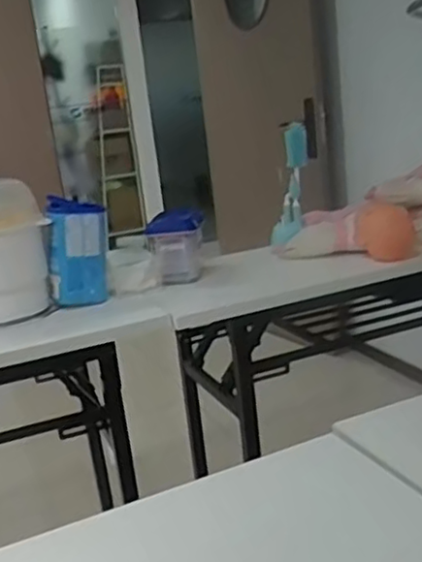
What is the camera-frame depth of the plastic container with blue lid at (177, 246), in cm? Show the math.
Edges: (173, 210), (173, 284)
Physical size parallel to the image plane ~ 18.1 cm
Size in pixels = 284 - 210 = 74 px
Focal length ~ 670 px
Depth = focal length * physical size / size in pixels = 670 * 18.1 / 74 = 163.9 cm
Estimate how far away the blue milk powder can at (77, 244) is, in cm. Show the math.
Edges: (75, 200), (81, 306)
Physical size parallel to the image plane ~ 23.1 cm
Size in pixels = sqrt((81 - 75)**2 + (306 - 200)**2) = 106 px
Depth = focal length * physical size / size in pixels = 670 * 23.1 / 106 = 146.0 cm
